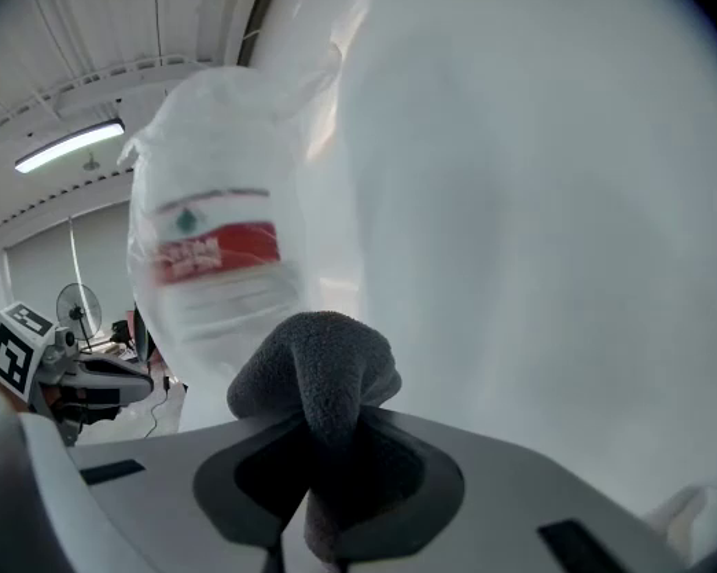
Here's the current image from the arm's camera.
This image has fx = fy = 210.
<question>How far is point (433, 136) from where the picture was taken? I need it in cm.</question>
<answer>28.2</answer>
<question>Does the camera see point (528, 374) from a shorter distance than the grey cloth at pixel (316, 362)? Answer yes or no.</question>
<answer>no</answer>
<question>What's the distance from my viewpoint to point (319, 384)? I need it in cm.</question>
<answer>7.4</answer>
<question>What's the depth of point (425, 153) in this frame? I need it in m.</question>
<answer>0.302</answer>
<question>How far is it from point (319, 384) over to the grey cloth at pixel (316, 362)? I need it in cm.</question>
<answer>0.9</answer>
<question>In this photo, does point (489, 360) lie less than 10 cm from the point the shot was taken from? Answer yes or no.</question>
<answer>no</answer>
